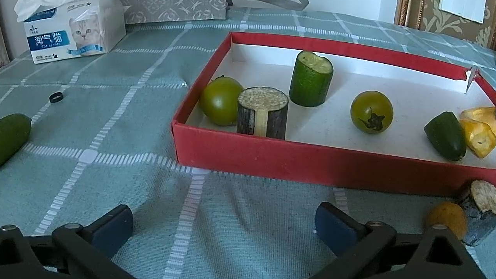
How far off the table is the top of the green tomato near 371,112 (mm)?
about 33 millimetres

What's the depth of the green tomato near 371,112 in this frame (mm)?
about 197 millimetres

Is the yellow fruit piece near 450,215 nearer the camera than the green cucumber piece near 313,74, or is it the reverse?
the yellow fruit piece

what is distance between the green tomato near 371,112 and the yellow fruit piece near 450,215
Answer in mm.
about 98 millimetres

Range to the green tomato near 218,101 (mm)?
about 207 millimetres

